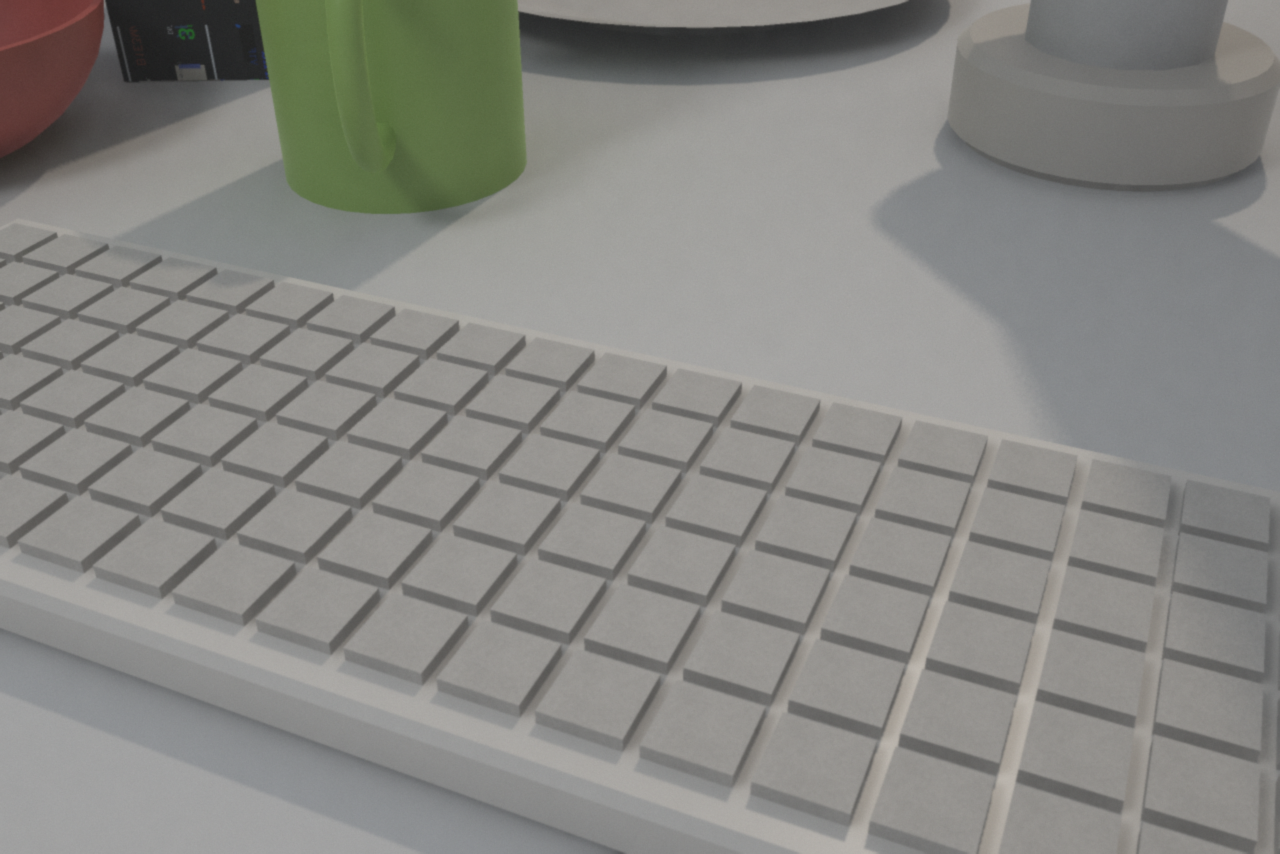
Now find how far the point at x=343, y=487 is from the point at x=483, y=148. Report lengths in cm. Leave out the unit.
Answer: 18.6
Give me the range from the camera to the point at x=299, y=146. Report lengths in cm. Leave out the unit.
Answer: 41.5
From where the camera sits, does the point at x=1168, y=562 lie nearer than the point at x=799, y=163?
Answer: yes
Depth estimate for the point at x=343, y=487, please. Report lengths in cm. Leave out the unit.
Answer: 26.4
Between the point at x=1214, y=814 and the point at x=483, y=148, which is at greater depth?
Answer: point at x=483, y=148
